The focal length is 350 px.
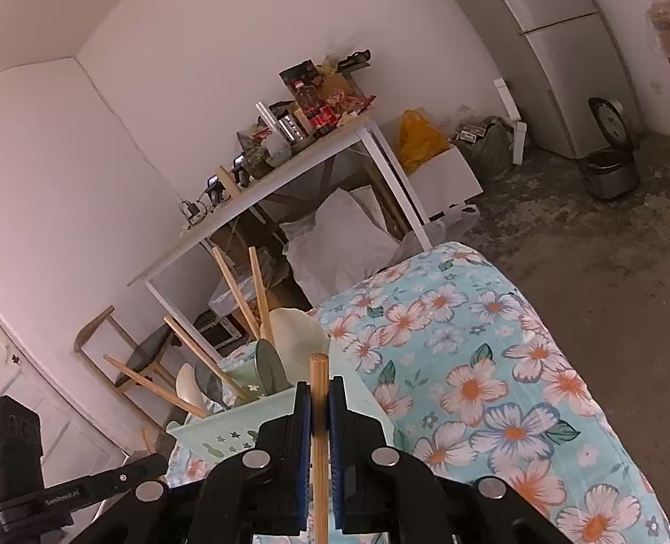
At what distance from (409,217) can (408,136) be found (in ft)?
3.355

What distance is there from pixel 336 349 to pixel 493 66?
92.90 inches

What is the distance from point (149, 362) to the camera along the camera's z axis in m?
1.394

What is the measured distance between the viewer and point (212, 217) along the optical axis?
1194 mm

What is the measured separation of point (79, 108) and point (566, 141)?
3.391m

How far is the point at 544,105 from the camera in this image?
5.026ft

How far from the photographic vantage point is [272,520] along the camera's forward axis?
60 millimetres

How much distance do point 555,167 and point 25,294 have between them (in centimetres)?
302.7

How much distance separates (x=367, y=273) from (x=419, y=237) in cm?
62.8

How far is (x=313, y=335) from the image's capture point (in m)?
0.270

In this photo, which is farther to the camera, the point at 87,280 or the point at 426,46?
the point at 426,46

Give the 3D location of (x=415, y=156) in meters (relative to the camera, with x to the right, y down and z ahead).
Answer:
(0.458, -0.659, 1.854)

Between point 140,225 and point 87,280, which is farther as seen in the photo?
point 140,225

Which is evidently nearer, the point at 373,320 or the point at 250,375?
the point at 250,375

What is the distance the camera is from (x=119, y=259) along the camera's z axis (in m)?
1.939

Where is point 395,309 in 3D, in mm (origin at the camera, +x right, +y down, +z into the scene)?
(84, 51, 472)

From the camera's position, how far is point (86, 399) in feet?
4.710

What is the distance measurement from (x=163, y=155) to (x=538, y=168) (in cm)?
269.8

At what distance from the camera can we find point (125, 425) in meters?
1.517

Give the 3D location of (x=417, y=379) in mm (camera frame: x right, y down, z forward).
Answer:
(91, 116, 359)

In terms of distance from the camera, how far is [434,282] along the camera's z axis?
1.578 ft

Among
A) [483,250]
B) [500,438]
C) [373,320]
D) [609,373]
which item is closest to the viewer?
[500,438]

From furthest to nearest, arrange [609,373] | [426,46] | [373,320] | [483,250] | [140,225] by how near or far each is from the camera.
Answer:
[140,225] > [426,46] > [483,250] > [609,373] > [373,320]
